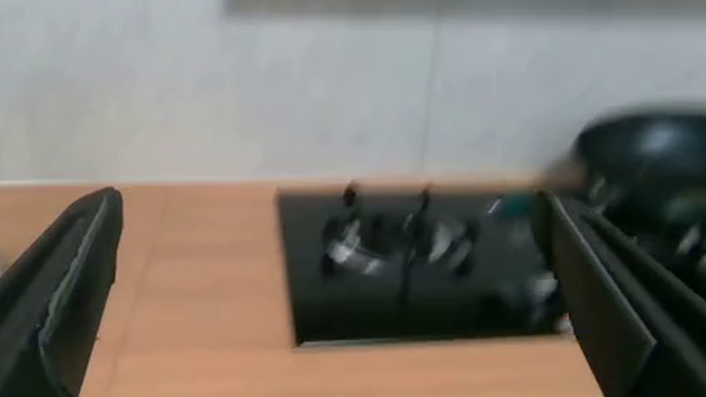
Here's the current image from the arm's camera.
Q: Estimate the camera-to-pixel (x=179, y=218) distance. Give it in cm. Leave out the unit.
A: 84.1
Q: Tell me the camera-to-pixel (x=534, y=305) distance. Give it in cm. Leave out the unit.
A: 69.7
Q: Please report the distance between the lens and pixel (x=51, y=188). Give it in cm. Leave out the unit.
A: 91.3
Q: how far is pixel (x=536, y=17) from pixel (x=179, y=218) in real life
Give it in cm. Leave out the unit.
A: 68.1
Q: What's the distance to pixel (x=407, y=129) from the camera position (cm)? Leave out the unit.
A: 101.1
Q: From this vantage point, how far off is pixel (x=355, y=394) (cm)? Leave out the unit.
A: 54.1
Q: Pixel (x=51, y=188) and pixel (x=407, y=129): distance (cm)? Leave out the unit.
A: 64.7
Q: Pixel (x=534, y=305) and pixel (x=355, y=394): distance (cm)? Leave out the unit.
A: 27.7
